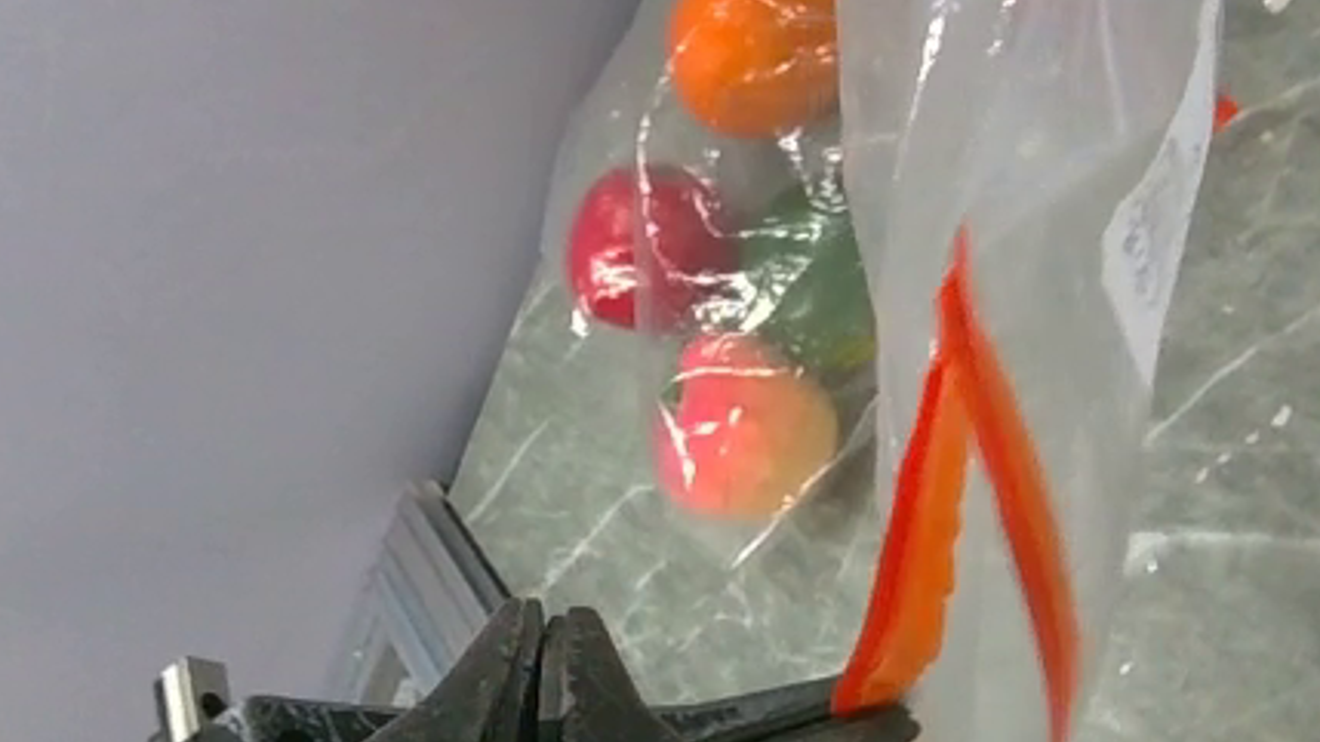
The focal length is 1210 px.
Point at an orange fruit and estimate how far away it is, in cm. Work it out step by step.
Pixel: (749, 38)
Opposite edges: (672, 40), (835, 40)
Size in pixels = 835 − 672 = 163 px
Real size ≈ 6.7 cm
Distance = focal length × real size / size in pixels = 1210 × 6.7 / 163 = 49.7 cm
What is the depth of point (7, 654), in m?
0.742
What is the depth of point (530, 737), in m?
0.098
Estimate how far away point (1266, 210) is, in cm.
38.2
